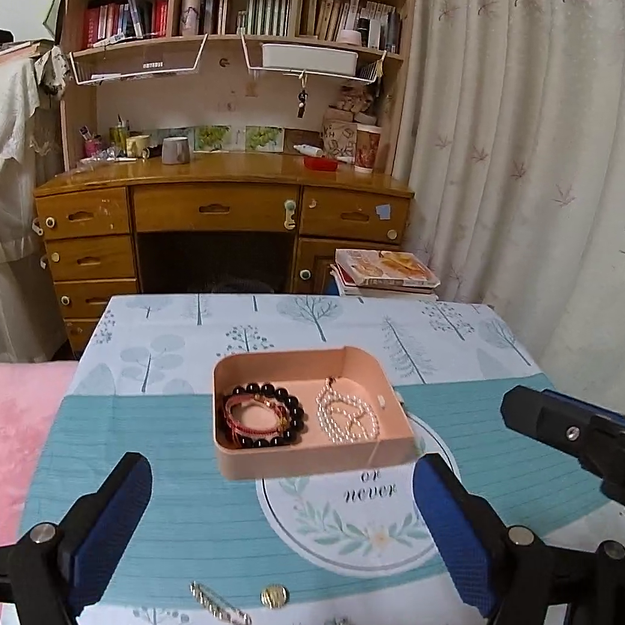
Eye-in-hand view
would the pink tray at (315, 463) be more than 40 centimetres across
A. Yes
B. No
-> B.
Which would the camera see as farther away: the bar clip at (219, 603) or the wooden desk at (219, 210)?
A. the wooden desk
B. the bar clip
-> A.
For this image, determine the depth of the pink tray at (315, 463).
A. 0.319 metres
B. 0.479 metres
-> A.
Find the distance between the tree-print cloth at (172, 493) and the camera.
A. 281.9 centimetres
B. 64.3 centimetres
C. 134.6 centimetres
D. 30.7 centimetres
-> D.
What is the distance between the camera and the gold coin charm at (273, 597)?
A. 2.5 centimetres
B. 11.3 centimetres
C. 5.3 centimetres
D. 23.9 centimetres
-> D.
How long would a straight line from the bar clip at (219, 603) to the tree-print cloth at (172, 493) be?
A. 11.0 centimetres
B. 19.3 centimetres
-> A.
